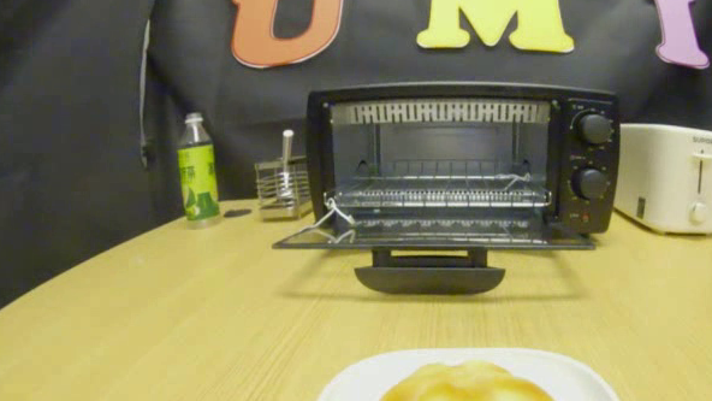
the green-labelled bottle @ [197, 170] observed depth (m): 0.565
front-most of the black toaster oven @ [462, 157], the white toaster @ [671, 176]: white toaster
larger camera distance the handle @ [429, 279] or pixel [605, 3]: pixel [605, 3]
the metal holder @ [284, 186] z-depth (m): 0.577
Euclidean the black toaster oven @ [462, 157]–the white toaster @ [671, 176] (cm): 30.0
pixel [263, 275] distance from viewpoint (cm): 35.1
